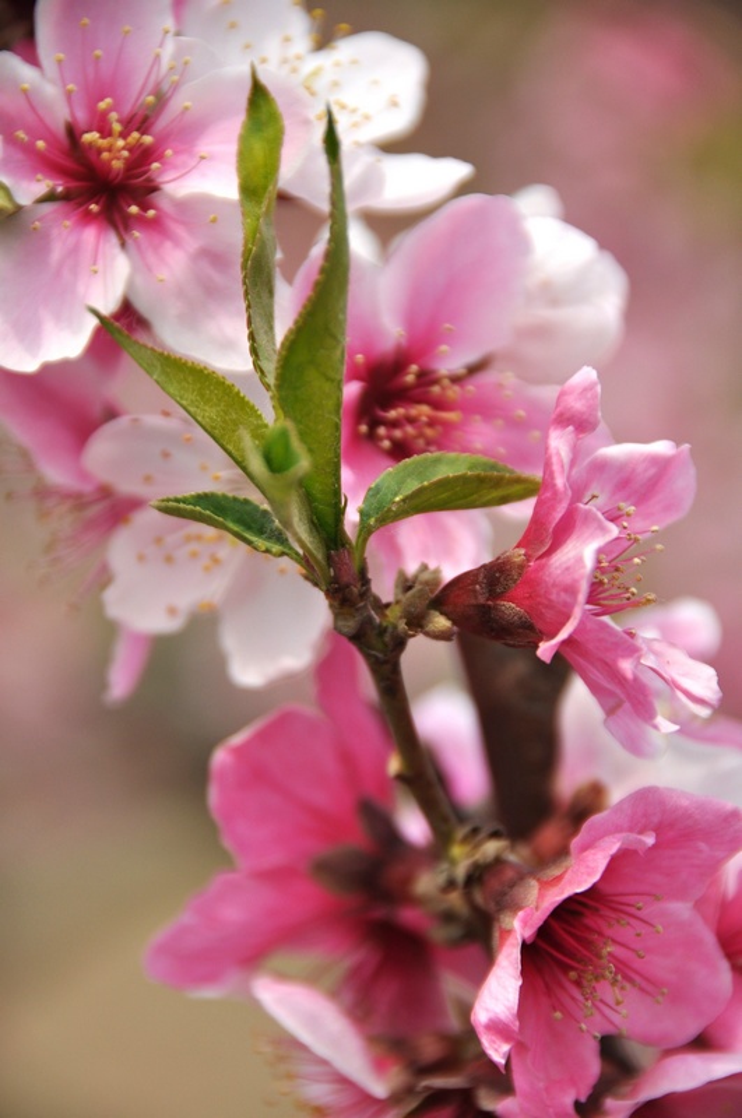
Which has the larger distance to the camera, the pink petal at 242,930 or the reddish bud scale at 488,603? The pink petal
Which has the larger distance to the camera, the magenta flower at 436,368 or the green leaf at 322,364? The magenta flower
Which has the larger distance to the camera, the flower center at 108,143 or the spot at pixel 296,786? The spot at pixel 296,786
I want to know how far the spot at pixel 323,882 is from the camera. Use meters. About 0.156 metres
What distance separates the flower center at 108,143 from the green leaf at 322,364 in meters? About 0.033 metres
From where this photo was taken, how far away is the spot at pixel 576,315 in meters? About 0.148 metres
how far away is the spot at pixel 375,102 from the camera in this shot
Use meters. About 0.150 metres
